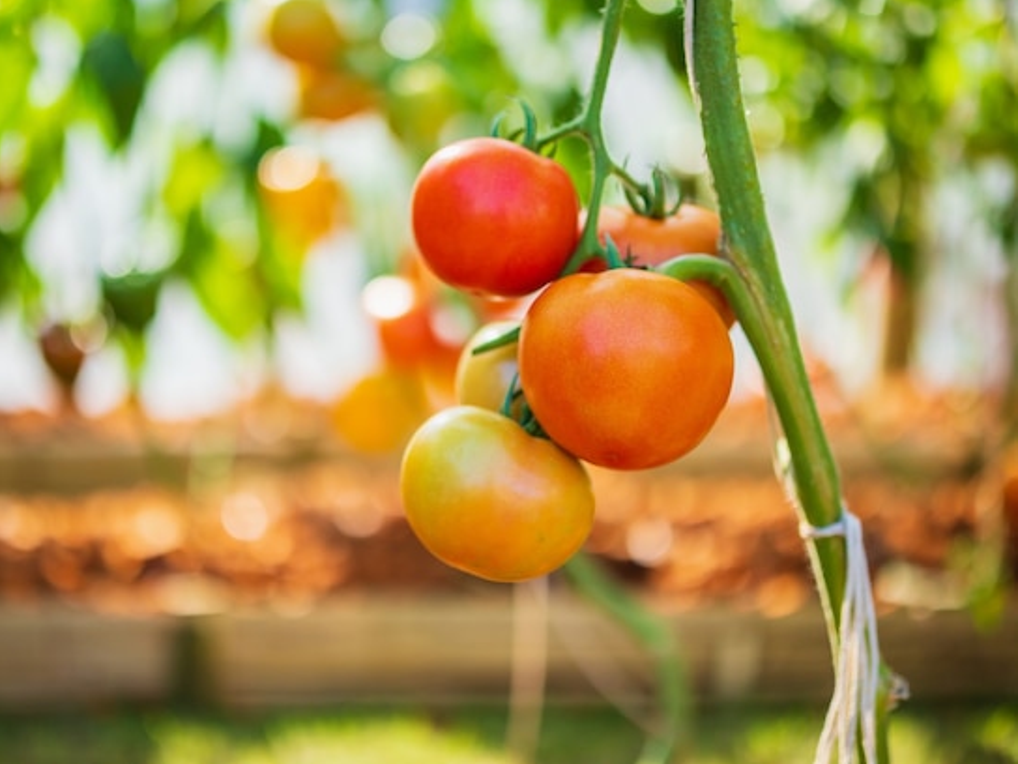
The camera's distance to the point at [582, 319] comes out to 25.8 in.
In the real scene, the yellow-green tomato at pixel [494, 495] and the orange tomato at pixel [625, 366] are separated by 2.5 in, point to point.
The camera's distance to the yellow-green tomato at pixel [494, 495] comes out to 26.8 in.
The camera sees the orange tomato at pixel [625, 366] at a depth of 25.7 in.
